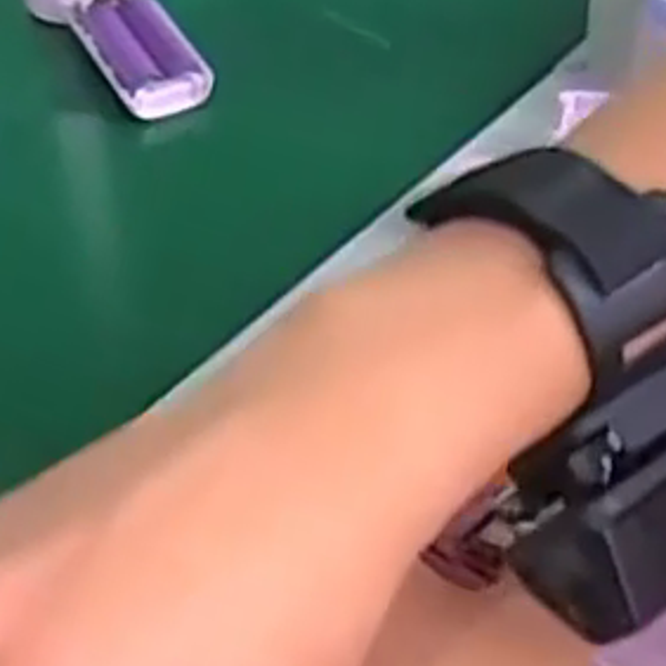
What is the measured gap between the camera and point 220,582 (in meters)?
0.234

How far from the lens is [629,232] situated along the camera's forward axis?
10.67 inches

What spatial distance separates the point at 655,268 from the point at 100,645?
12.9 centimetres

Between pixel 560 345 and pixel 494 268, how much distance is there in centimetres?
2.0

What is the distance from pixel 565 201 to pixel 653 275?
0.073 feet

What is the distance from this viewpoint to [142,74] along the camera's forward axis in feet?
2.021

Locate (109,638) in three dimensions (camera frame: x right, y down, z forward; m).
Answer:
(-0.037, 0.051, 0.225)

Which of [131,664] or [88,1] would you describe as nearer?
[131,664]

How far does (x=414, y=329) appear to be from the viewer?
25.9 cm

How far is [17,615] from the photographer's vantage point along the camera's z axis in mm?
227

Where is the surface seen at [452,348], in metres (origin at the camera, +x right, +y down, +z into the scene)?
(0.022, 0.003, 0.259)

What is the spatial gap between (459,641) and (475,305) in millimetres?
79

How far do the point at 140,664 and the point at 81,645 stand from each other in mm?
10

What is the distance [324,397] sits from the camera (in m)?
0.251

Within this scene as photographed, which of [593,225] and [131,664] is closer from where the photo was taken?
[131,664]

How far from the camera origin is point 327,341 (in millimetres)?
257

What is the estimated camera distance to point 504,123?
0.594 metres

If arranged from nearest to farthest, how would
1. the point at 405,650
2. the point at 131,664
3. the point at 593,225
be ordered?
the point at 131,664, the point at 593,225, the point at 405,650

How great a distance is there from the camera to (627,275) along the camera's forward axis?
0.882 ft

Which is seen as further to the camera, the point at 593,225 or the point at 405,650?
the point at 405,650

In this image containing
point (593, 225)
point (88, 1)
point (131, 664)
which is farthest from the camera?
point (88, 1)

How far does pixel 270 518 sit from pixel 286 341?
3.6 centimetres

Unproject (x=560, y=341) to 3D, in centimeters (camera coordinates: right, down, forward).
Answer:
(4.3, 0.2, 26.5)
